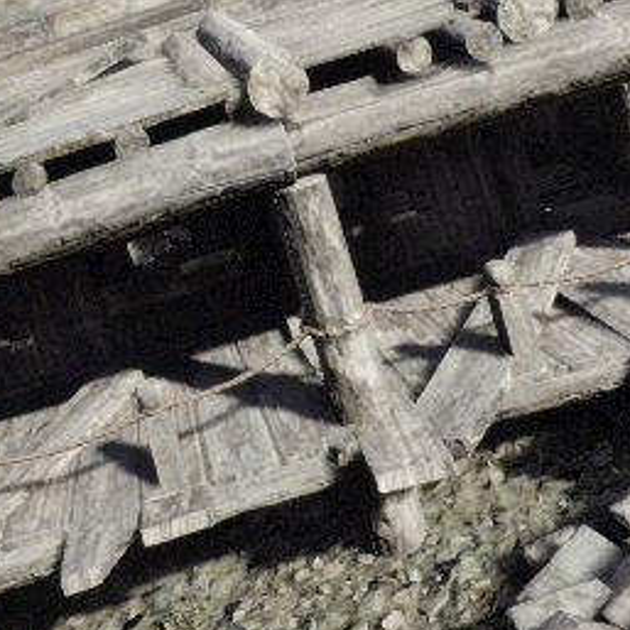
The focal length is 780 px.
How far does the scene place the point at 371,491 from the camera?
6.05 metres

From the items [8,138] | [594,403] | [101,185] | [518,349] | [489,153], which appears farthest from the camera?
[489,153]

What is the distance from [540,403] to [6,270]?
397 centimetres

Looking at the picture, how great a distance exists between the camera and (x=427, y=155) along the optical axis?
8094 millimetres

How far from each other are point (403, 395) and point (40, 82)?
4271mm

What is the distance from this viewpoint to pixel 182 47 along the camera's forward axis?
6382mm

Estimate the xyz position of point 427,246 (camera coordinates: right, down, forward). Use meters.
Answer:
(1.06, -0.73, 8.29)

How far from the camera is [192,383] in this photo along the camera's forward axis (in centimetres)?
724

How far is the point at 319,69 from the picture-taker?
763cm

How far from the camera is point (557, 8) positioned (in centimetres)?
573

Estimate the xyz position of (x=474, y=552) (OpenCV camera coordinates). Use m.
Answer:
(1.01, 1.59, 5.93)

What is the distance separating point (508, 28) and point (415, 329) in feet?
8.96

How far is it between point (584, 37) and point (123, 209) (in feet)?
11.2

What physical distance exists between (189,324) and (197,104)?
115 inches

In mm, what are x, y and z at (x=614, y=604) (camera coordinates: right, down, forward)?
(1459, 1452, 4656)

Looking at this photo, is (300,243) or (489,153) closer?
(300,243)

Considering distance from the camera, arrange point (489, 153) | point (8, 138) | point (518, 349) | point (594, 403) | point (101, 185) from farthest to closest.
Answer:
point (489, 153), point (594, 403), point (518, 349), point (8, 138), point (101, 185)

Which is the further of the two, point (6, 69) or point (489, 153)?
point (489, 153)

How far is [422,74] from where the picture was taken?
19.2 ft

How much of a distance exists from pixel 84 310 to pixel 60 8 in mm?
2980

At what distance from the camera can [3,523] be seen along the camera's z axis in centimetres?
572

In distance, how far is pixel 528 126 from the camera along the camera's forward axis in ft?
40.3

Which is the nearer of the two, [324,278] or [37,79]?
[324,278]
